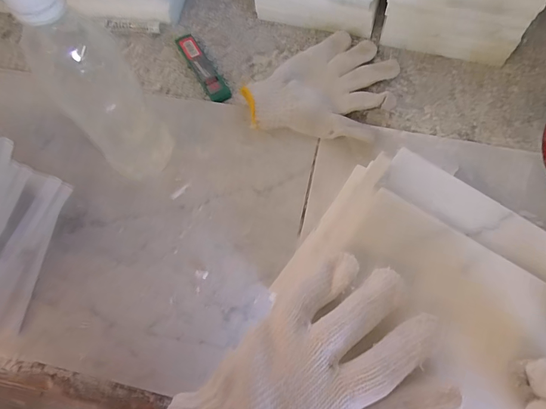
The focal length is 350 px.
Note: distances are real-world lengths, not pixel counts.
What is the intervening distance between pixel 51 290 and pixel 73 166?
136 millimetres

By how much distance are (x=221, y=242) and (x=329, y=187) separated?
4.93 inches

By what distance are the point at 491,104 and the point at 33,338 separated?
53.6 cm

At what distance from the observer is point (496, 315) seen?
0.723 ft

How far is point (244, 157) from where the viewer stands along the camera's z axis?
0.387m

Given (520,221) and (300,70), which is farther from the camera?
(300,70)

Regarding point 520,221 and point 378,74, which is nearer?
point 520,221

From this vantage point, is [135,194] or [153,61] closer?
[135,194]

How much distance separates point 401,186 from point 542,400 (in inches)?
6.04

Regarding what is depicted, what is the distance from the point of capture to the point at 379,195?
0.840 feet

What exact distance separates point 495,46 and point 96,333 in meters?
0.523

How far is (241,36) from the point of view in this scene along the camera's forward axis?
0.473 meters

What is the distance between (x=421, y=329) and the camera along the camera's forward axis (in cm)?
20.5

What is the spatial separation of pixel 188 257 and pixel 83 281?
102mm

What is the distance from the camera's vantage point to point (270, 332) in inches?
8.03

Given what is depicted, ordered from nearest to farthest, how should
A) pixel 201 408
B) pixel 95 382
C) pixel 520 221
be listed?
pixel 201 408, pixel 520 221, pixel 95 382

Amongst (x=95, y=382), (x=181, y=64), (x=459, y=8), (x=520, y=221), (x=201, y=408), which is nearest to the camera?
(x=201, y=408)

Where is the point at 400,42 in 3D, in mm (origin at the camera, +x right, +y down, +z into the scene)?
(161, -205, 437)

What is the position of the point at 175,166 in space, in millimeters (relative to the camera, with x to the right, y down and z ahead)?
(-105, -41, 386)

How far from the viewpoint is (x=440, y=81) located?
0.422 m

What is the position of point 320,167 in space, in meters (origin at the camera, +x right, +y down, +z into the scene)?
(0.051, -0.041, 0.380)

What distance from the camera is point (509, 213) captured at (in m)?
0.254

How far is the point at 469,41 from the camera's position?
40.5 cm
